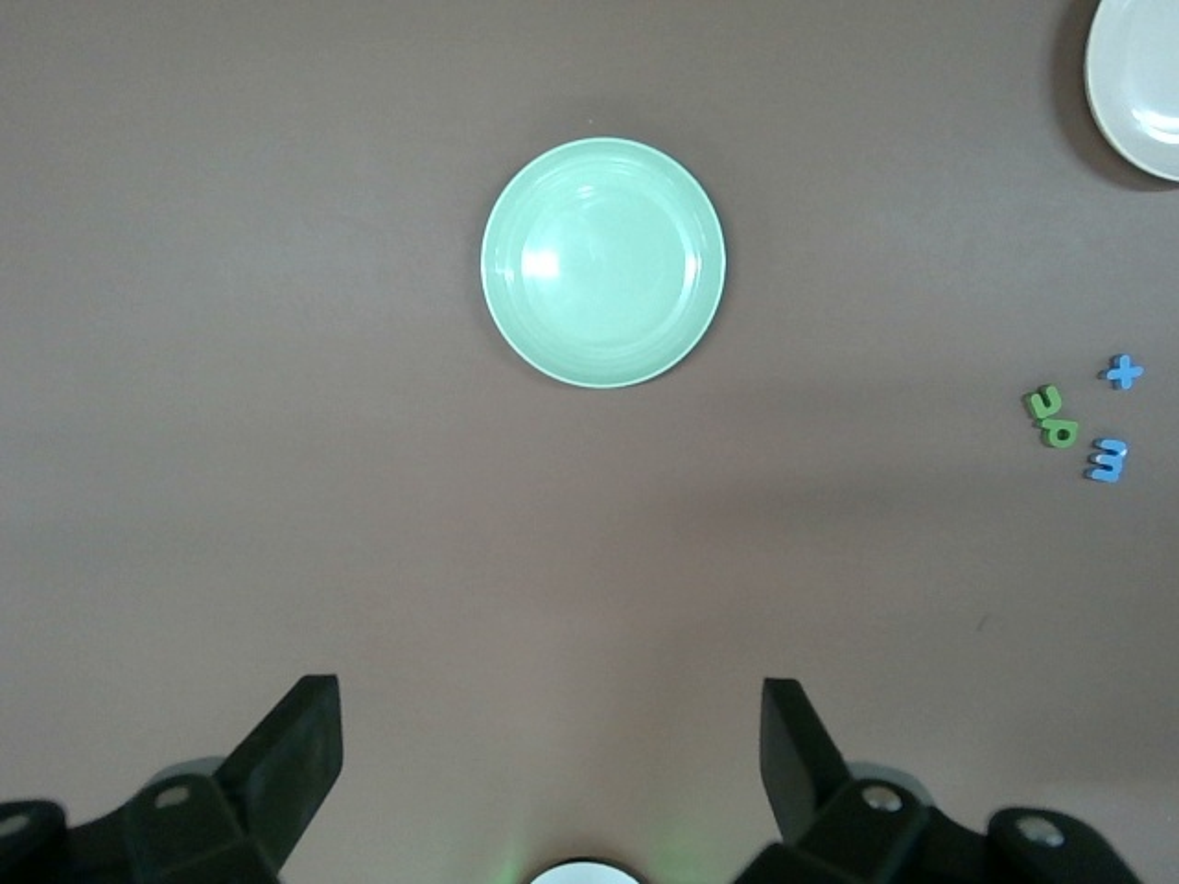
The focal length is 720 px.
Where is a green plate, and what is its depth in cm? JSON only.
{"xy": [603, 244], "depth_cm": 59.9}
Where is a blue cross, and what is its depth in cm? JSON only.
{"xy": [1124, 372], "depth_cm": 60.8}
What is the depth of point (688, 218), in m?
0.585
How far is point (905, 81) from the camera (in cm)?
57.3
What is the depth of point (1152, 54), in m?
0.558
